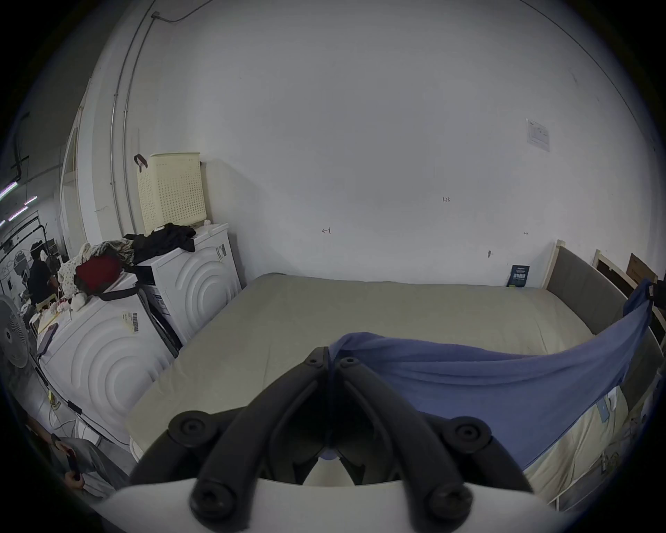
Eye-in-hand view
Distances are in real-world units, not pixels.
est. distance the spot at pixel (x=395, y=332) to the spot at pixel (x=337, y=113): 1.041 meters.
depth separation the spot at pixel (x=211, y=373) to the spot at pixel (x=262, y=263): 0.733 meters.
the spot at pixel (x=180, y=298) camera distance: 0.717 meters.
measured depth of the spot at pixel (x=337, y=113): 0.790 meters.
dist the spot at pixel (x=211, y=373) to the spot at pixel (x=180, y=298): 0.411 meters.
